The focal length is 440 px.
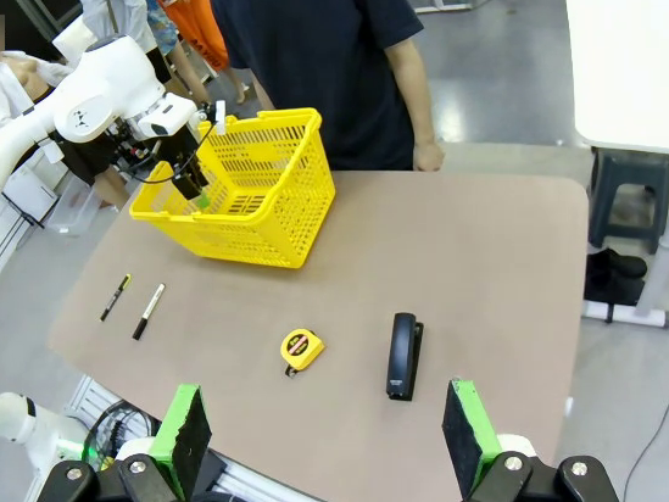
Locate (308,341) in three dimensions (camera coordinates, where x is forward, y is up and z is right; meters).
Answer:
(0.671, -0.140, -0.039)

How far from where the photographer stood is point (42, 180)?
348.1 centimetres

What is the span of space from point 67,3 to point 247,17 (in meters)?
4.140

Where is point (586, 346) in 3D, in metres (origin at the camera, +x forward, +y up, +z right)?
(1.347, -0.329, 0.881)

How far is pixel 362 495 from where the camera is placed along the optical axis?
0.524 m

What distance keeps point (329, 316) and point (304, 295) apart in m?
0.070

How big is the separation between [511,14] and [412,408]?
314.3 cm

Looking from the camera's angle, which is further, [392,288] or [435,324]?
[392,288]

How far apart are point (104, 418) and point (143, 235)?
480 millimetres

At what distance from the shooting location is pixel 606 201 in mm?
1378

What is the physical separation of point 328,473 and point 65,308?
874mm

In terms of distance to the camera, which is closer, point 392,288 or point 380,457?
point 380,457

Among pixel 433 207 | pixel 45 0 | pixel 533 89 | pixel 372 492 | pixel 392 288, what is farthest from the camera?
pixel 45 0

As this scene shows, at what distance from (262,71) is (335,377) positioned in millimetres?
683

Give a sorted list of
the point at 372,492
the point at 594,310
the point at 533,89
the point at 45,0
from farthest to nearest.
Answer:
the point at 45,0 > the point at 533,89 > the point at 594,310 > the point at 372,492

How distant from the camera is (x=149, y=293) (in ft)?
3.049

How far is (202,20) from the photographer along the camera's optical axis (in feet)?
8.821

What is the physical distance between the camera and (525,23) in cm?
260.7

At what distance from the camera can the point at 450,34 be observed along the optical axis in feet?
9.256

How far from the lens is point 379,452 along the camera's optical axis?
0.552m

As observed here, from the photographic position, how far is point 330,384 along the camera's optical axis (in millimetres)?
640

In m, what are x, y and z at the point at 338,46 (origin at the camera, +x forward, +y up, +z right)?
(0.854, 0.424, 0.010)

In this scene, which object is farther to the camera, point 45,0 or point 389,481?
point 45,0
